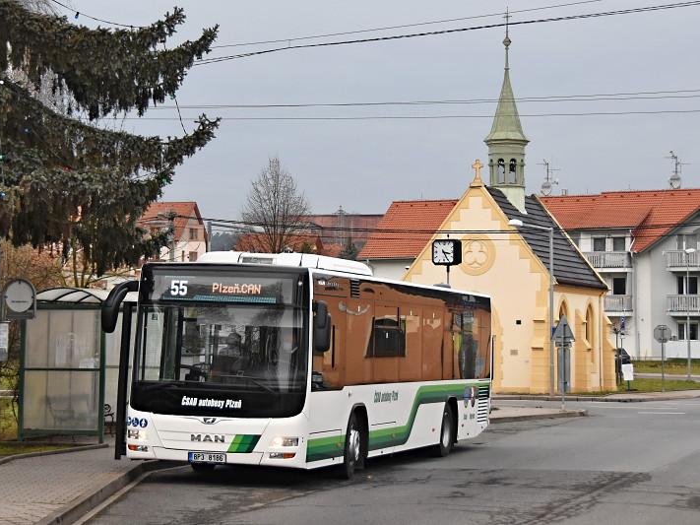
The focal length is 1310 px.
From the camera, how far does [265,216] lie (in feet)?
194

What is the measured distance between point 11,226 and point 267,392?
5316 mm

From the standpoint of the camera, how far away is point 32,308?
732 inches

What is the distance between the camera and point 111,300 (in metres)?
16.3

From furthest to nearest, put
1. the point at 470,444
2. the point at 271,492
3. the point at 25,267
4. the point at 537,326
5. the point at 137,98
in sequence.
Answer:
1. the point at 537,326
2. the point at 25,267
3. the point at 470,444
4. the point at 137,98
5. the point at 271,492

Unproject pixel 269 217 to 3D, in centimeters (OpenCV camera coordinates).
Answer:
(-364, -204, 5910)

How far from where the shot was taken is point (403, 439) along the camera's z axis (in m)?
20.0

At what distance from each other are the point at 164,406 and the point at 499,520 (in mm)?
4995

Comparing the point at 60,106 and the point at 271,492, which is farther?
the point at 60,106

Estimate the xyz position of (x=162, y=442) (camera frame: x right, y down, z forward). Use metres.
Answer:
(-2.32, 2.23, 16.24)

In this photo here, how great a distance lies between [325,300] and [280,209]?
42.4 metres

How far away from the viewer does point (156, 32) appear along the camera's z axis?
1984 cm

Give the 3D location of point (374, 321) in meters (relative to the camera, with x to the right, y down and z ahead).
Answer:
(0.35, 0.85, 18.76)

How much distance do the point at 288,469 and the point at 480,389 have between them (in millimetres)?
6883

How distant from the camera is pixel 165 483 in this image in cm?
1673

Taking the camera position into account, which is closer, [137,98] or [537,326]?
[137,98]

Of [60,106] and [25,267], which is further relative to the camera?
[25,267]

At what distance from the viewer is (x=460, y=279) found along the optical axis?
190 feet

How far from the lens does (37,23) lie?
19.1 metres

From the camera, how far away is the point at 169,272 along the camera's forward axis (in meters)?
16.8

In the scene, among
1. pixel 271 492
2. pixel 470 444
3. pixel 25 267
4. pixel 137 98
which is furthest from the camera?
pixel 25 267

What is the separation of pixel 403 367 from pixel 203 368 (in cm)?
443

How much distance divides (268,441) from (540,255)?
4169cm
